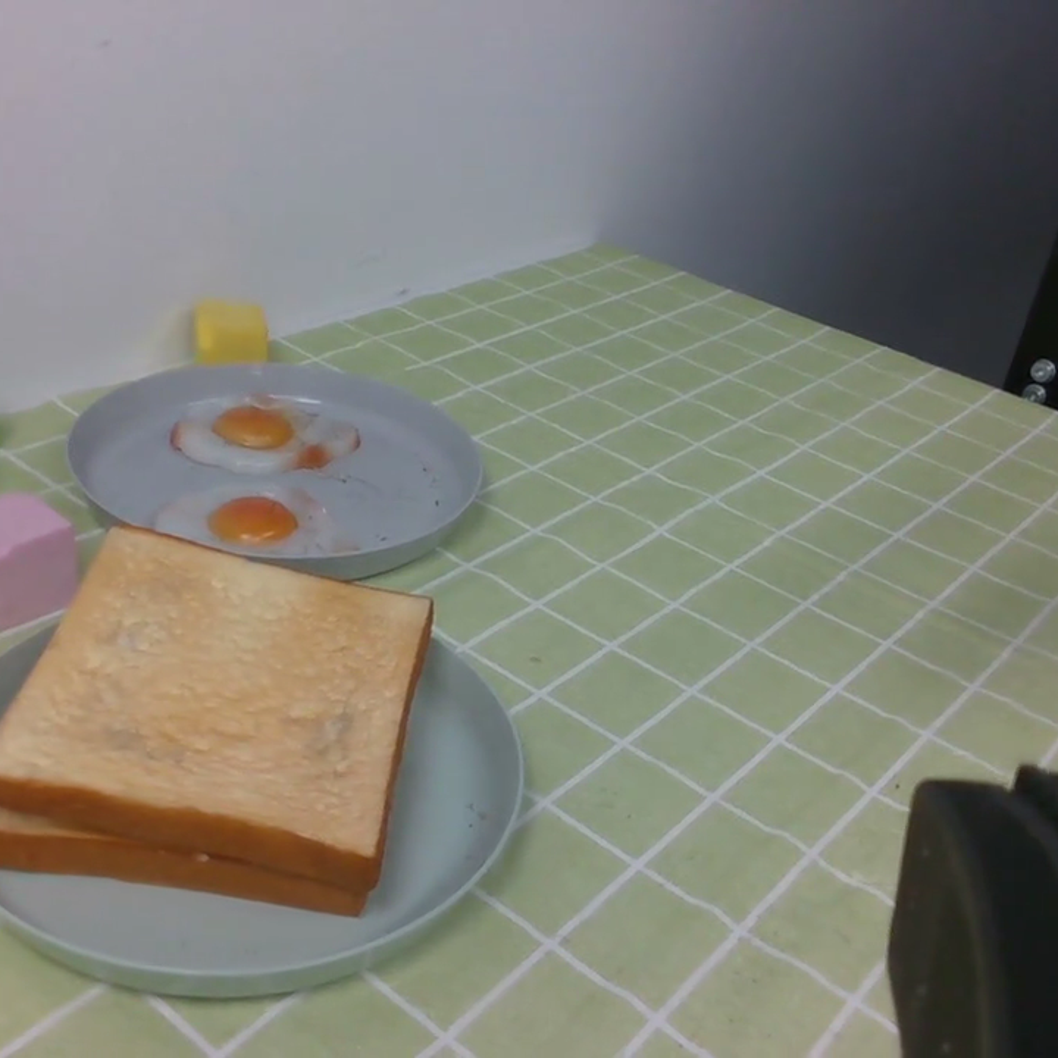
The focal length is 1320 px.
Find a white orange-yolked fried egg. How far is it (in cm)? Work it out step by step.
Pixel: (253, 435)
Endpoints: (171, 434), (359, 434)
Span in the image = 359 - 171 = 188 px
Real span: about 9.8 cm
Distance = focal length * real span / span in the image = 1320 * 9.8 / 188 = 68.8 cm
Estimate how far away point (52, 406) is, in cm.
68.3
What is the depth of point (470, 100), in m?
0.838
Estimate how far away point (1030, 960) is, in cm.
9.1
